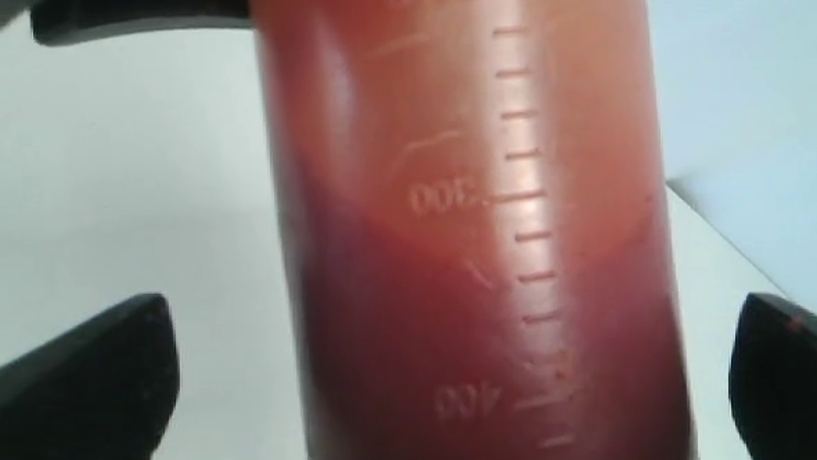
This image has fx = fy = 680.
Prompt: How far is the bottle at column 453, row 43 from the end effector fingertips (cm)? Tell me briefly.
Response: Around 6.5 cm, I'd say.

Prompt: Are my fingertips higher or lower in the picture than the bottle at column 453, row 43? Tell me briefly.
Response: In the picture, the fingertips appear lower than the bottle at column 453, row 43.

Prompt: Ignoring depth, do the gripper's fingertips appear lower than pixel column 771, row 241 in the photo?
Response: Yes.

